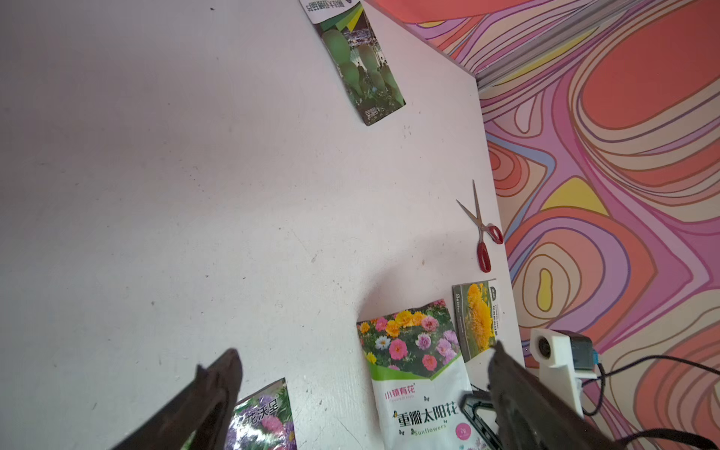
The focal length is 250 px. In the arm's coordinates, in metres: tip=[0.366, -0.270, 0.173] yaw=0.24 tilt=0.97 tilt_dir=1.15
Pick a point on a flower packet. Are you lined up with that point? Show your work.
Flower packet: pixel (261, 428)
Spot straight below the gripper: (236, 322)
Offset right in the image ≈ 0.029 m
Offset up in the image ≈ -0.080 m
Image right, in the arm's axes = (cos(yaw), sin(yaw)) = (cos(0.24), sin(0.24)) = (0.971, 0.238)
Image up, in the arm's axes = (-sin(yaw), cos(yaw)) = (-0.238, 0.971)
Move = offset right × image right + offset up × image up = 0.029 × (0.971, 0.238) + (-0.080) × (-0.238, 0.971) = (0.047, -0.071) m
New position = tip + move = (0.366, -0.270) + (0.047, -0.071) = (0.413, -0.341) m
Length of the move = √(0.047² + (-0.071)²) = 0.085 m
Lined up (within 0.02 m)? 0.085 ≥ 0.02, so no
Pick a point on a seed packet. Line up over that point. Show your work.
Seed packet: pixel (408, 341)
Spot straight below the gripper: (236, 322)
Offset right in the image ≈ 0.168 m
Offset up in the image ≈ -0.028 m
Image right, in the arm's axes = (cos(yaw), sin(yaw)) = (cos(0.24), sin(0.24)) = (0.971, 0.238)
Image up, in the arm's axes = (-sin(yaw), cos(yaw)) = (-0.238, 0.971)
Move = offset right × image right + offset up × image up = 0.168 × (0.971, 0.238) + (-0.028) × (-0.238, 0.971) = (0.170, 0.013) m
New position = tip + move = (0.366, -0.270) + (0.170, 0.013) = (0.536, -0.257) m
Length of the move = √(0.170² + 0.013²) = 0.170 m
Lined up before the move (within 0.02 m)? 0.170 ≥ 0.02, so no
